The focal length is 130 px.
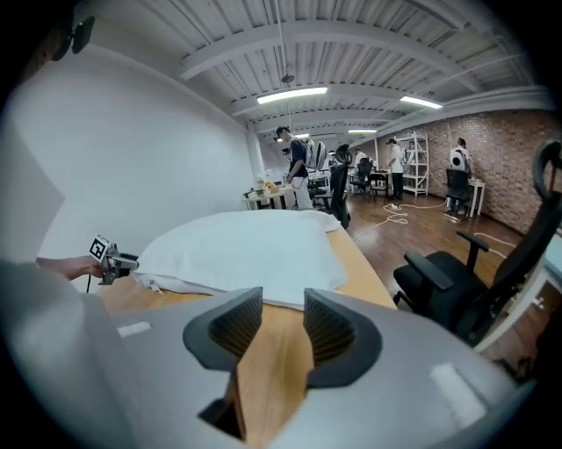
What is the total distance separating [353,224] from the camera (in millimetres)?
2294

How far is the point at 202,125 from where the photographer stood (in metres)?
1.698

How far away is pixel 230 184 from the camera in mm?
2599

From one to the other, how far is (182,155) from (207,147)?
665 millimetres

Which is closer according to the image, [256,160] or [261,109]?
[261,109]

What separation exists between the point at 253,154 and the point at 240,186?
1.613 meters

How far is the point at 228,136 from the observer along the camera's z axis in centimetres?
259.6

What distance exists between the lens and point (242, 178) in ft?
10.686

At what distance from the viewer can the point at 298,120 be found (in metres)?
3.710

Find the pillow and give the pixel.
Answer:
[159,283]

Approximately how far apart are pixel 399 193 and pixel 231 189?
4.516 meters

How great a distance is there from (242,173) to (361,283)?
3567mm

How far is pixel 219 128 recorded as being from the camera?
2226mm

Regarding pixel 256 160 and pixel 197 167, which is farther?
pixel 256 160

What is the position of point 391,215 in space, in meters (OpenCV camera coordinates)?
(2.262, -0.178, 2.292)

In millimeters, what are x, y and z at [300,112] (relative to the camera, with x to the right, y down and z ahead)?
(597, -3659, 3558)

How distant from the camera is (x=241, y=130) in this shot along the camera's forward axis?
3352mm

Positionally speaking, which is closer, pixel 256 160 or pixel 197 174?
pixel 197 174
